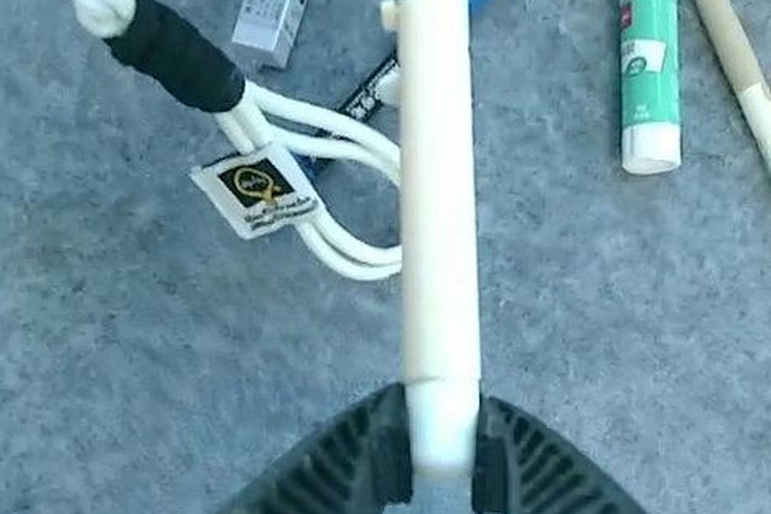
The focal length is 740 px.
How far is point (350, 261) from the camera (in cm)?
23.9
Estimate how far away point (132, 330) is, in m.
0.25
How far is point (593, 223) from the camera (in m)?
0.26
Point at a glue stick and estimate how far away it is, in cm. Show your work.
Location: (649, 55)
Edge pixels: (621, 53), (678, 52)
Apparent size = sqrt((678 - 621)**2 + (53 - 52)**2) = 57 px
Actual size ~ 1.9 cm
Distance from the camera = focal length * actual size / apparent size = 740 * 1.9 / 57 = 24.7 cm
